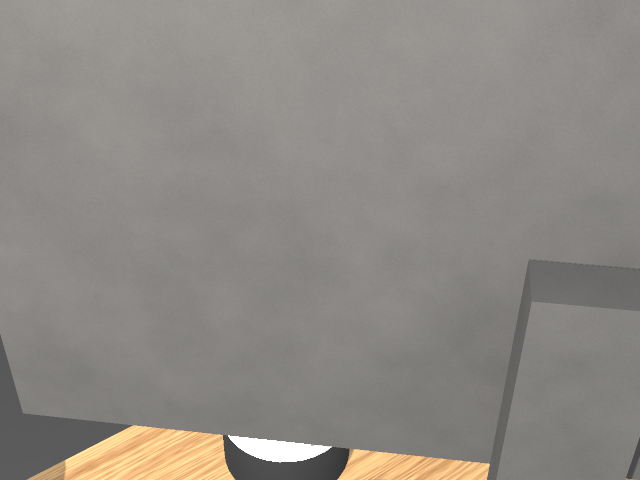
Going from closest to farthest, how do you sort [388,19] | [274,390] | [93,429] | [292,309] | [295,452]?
[388,19], [292,309], [274,390], [295,452], [93,429]

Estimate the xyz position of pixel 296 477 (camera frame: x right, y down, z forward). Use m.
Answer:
(-0.015, 0.155, 0.594)

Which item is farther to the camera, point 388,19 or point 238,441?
point 238,441

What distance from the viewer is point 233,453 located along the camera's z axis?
0.604 meters

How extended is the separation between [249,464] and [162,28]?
349 millimetres

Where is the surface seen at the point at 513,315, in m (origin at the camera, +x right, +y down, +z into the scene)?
(0.082, 0.032, 0.387)

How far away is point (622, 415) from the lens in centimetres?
37.7

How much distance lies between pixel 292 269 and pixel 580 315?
119mm

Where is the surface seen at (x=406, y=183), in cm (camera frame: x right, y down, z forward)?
(3.3, -2.2, 35.3)

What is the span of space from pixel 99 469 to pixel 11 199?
0.300 metres

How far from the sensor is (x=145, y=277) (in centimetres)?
40.1

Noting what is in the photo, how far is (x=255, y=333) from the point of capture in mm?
413

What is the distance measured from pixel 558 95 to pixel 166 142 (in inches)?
5.85

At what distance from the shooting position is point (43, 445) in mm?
1405

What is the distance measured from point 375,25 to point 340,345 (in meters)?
0.155

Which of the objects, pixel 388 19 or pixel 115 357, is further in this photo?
pixel 115 357

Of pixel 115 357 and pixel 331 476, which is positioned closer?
pixel 115 357

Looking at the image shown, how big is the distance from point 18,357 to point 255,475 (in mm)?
211

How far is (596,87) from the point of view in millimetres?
318

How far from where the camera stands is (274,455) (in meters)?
0.580

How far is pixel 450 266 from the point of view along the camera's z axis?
0.375 meters

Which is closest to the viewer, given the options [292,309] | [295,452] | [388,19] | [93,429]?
[388,19]

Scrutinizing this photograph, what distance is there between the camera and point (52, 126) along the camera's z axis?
0.358 m
